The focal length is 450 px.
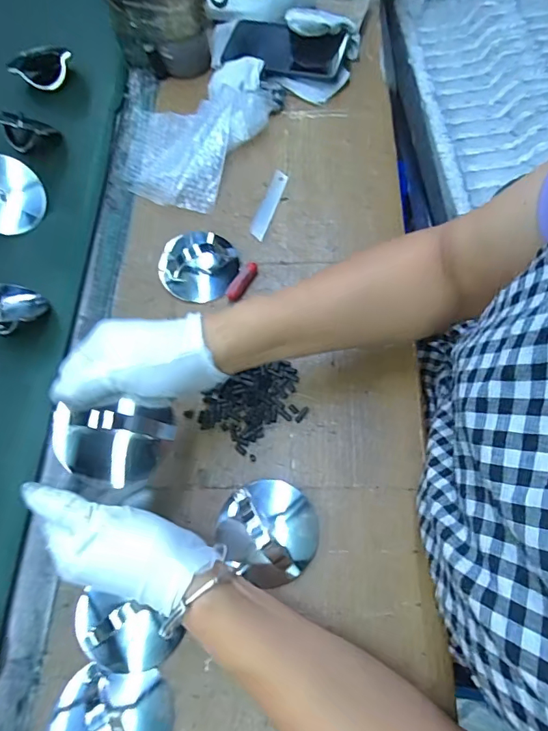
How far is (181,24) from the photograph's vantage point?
588 mm

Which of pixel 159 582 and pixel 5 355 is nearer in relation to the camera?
pixel 159 582

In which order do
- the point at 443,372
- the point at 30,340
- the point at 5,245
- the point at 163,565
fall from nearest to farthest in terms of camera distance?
the point at 163,565
the point at 443,372
the point at 30,340
the point at 5,245

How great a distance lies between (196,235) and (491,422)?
1.302ft

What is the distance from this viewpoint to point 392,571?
36.1cm

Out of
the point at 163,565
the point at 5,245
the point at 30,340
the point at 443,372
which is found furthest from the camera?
the point at 5,245

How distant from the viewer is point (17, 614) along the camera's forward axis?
0.364 metres

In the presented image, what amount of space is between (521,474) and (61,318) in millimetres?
458

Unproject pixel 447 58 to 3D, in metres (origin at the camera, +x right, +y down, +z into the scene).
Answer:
(0.294, -0.516, 0.774)

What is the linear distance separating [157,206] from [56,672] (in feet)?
1.523

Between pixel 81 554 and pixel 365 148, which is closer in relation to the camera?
pixel 81 554

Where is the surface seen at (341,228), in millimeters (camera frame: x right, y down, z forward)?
(77, -153, 515)

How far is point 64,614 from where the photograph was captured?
0.361 m

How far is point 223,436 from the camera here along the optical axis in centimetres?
41.7

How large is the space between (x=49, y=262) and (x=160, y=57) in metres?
0.326

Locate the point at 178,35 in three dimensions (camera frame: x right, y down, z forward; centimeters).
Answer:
(-12.0, -41.7, 59.7)

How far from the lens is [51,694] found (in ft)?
1.103

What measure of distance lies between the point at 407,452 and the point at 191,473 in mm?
197

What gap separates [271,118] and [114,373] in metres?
0.437

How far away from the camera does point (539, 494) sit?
187 mm

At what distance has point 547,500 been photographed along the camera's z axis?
0.182m

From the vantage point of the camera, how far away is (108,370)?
12.58 inches
